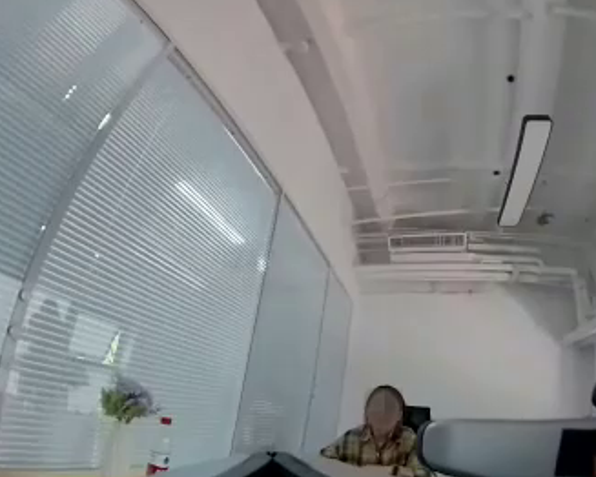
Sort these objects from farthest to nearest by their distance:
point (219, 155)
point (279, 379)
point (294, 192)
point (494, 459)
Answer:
point (294, 192) > point (279, 379) > point (219, 155) > point (494, 459)

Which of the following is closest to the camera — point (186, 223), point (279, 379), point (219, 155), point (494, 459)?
point (494, 459)

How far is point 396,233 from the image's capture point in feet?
11.522

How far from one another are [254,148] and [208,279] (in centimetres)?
82.9

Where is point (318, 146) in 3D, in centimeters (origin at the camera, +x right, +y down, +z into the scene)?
(19.3, -87.8, 270.3)

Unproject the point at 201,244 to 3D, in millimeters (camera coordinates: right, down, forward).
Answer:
(-412, 16, 1156)

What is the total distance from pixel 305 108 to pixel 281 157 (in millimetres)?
858

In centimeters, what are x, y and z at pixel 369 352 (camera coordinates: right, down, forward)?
(94.3, 141.4, 327.1)

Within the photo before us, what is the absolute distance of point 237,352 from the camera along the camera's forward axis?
1.268m

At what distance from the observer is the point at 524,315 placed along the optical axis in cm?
296.9

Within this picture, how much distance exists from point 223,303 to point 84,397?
731 millimetres

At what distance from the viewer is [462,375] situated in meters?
2.762

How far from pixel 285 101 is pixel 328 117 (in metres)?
0.678

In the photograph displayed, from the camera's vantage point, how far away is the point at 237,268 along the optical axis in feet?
4.509

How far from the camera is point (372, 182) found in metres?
3.183

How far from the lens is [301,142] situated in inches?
92.47

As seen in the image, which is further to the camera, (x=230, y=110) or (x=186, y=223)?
(x=230, y=110)

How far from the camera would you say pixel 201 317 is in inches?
42.56

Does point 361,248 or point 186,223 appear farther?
point 361,248

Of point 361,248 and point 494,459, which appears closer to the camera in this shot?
point 494,459

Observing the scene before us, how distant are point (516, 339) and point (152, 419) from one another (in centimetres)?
391.2

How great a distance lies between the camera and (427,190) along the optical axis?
3.166 meters

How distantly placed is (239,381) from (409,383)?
2.537 metres
